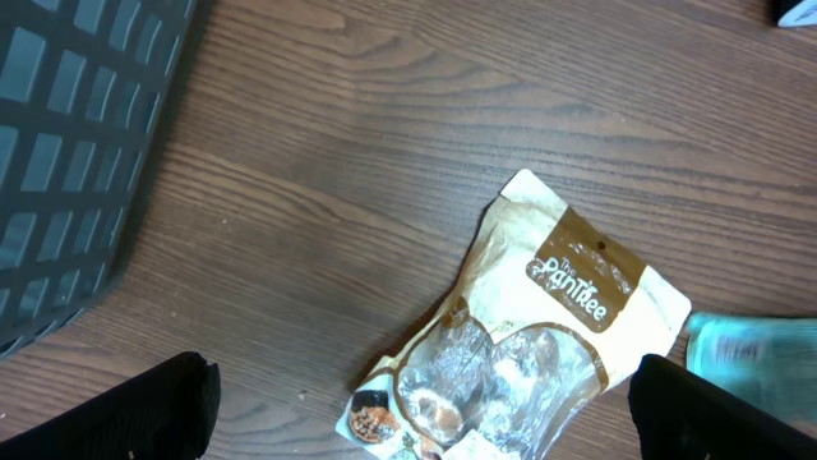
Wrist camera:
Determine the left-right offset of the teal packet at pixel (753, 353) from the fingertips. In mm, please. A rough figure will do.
Right 253 mm
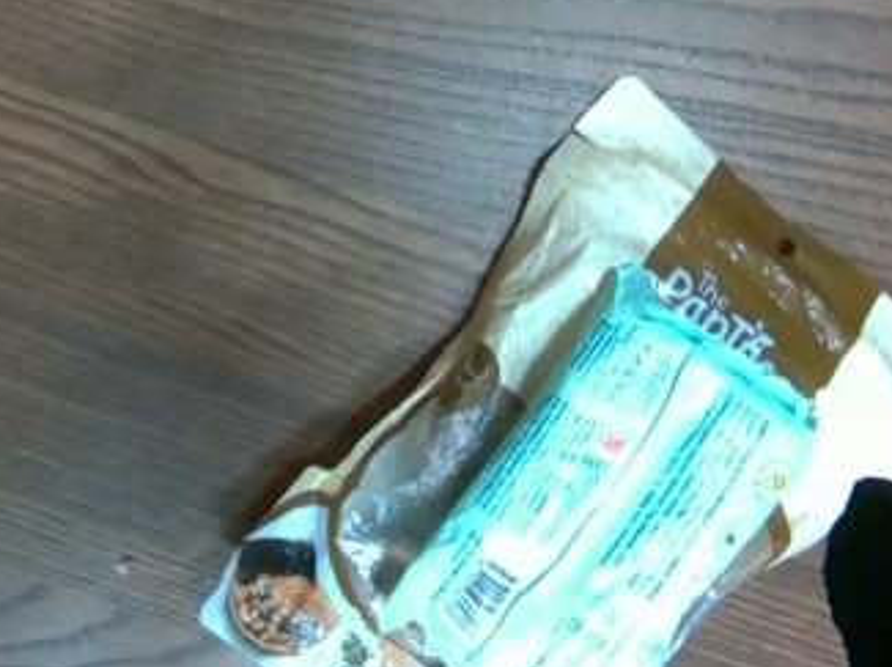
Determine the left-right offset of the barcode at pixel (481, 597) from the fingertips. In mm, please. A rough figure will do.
Right 37 mm
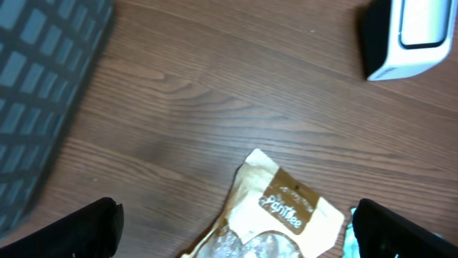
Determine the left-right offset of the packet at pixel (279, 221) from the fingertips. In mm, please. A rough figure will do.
Right 64 mm
